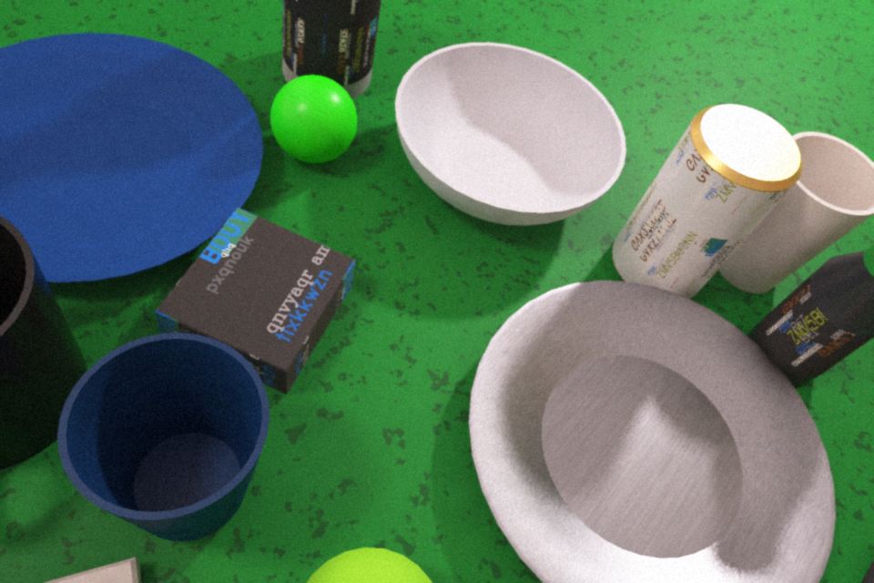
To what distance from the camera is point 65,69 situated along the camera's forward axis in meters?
0.47

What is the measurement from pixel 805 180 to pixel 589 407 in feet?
0.71

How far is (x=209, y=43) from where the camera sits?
0.53 m

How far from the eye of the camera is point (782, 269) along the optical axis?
46.3 cm

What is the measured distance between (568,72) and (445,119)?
9.6 centimetres

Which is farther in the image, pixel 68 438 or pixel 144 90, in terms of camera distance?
pixel 144 90

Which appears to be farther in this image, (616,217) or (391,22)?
(391,22)

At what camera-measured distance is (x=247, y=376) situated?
305 mm

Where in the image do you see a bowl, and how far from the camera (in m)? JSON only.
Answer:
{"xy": [508, 133], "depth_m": 0.529}

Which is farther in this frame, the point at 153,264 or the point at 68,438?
the point at 153,264

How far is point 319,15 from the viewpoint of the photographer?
18.07 inches

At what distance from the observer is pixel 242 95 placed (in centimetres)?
47.6

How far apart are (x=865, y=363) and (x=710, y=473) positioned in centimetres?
16.1

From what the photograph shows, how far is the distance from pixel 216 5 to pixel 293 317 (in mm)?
313

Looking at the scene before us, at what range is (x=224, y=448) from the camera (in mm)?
361

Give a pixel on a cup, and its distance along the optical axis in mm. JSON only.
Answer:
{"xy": [806, 214], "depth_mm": 418}

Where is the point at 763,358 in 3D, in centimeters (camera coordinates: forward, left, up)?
(43.8, -20.4, -4.2)

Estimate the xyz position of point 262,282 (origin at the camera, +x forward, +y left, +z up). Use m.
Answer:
(0.391, 0.097, 0.005)

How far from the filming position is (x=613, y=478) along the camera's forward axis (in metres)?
0.39
